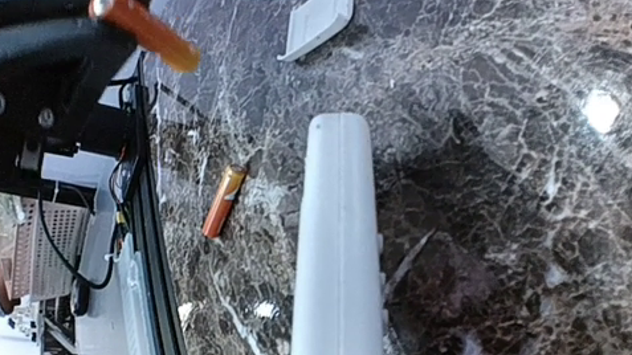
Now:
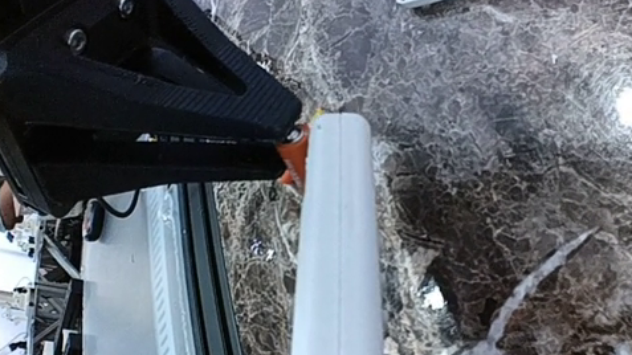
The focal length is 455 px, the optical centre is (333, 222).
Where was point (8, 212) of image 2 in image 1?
[3, 297]
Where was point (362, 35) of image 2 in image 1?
[260, 93]
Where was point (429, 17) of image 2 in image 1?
[305, 67]
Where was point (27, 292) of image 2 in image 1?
out of view
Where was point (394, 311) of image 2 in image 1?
hidden
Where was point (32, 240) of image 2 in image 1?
[33, 324]
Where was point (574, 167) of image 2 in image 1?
[412, 178]
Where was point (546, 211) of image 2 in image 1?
[394, 223]
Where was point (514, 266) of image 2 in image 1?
hidden
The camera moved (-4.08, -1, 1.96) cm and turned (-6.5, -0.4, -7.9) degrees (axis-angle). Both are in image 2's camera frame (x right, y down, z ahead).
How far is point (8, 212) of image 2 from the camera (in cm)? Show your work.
Match in image 1: (3, 297)
Lens distortion: too large to triangulate
Estimated depth ~ 104.4 cm
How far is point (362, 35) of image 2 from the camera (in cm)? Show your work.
Match in image 1: (260, 93)
Lens distortion: too large to triangulate
Estimated depth ~ 21.1 cm
